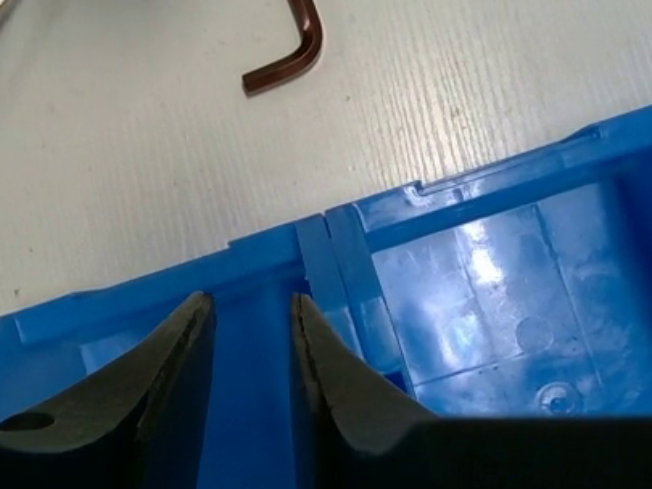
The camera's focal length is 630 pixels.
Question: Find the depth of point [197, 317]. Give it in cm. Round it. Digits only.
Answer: 13

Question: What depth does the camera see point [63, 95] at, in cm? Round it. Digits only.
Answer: 32

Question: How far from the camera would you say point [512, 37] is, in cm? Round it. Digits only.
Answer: 31

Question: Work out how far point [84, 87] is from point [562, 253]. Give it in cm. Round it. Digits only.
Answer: 25

